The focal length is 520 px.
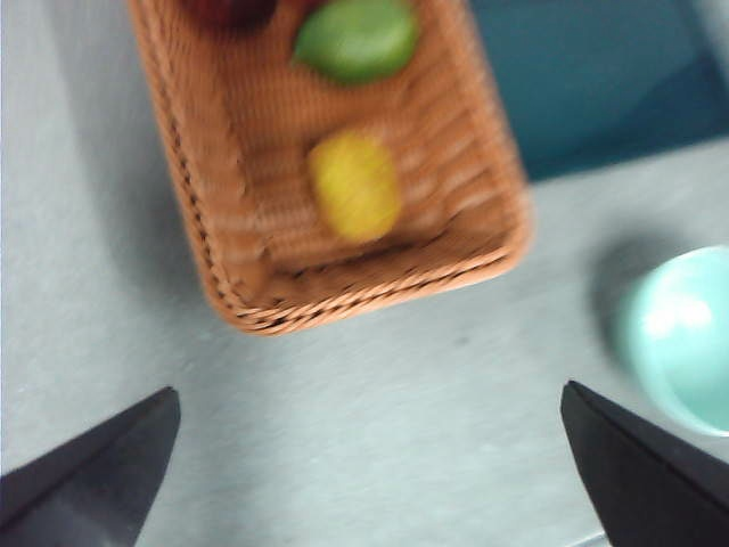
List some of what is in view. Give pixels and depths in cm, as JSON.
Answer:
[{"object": "bowl", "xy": [684, 340], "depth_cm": 38.9}, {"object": "basket", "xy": [270, 182], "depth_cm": 34.7}]

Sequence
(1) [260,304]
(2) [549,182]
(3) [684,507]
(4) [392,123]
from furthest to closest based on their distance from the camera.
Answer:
1. (2) [549,182]
2. (4) [392,123]
3. (1) [260,304]
4. (3) [684,507]

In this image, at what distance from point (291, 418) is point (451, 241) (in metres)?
0.16

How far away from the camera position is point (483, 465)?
0.35 m

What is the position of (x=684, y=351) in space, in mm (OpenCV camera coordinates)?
(231, 58, 387)

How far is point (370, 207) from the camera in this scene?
0.31 meters

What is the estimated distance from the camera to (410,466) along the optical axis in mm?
343

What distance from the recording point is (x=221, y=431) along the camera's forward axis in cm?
32.6

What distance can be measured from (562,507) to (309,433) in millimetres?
181

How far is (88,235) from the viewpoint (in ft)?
1.08

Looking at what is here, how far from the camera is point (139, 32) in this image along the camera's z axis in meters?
0.30

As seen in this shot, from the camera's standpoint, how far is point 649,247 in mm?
398

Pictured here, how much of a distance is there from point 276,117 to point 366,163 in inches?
3.47

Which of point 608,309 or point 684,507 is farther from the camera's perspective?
point 608,309

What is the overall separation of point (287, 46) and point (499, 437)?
30.9 centimetres

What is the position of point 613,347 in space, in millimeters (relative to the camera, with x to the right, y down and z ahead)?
(175, 53, 379)

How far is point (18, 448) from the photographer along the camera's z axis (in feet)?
1.00

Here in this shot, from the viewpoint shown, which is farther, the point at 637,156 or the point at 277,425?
the point at 637,156
